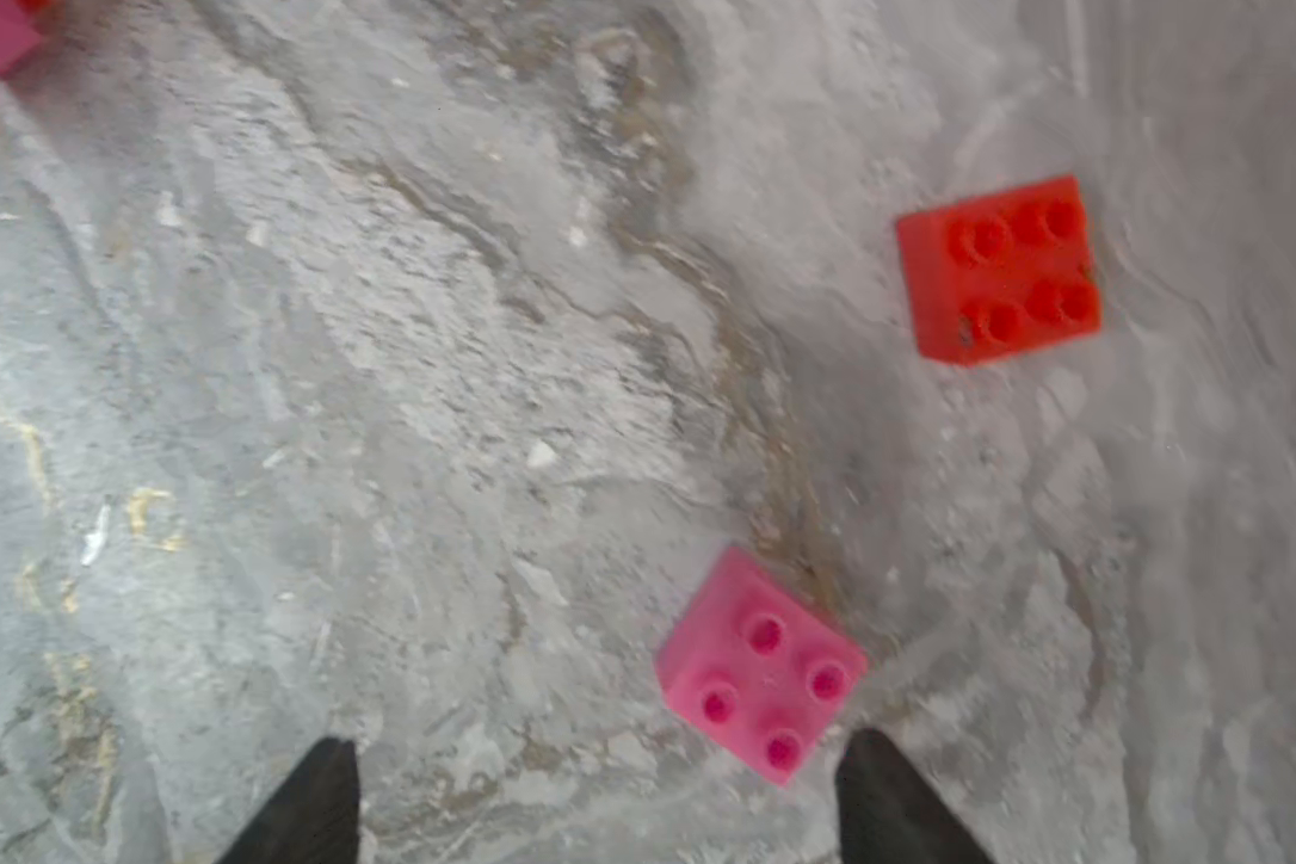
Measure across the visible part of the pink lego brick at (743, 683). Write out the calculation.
True size: about 3.1 cm
Opposite edges: (708, 734), (800, 605)
Size in the image = sqrt((800 - 708)^2 + (734 - 605)^2) = 158 px
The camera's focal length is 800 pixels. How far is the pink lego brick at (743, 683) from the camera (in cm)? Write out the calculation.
Depth = focal length * true size / size in the image = 800 * 3.1 / 158 = 15.7 cm
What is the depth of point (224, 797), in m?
0.183
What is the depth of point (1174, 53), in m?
0.189
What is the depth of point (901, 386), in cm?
18.9
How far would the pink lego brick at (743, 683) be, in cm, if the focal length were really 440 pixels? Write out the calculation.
Depth = focal length * true size / size in the image = 440 * 3.1 / 158 = 8.6 cm
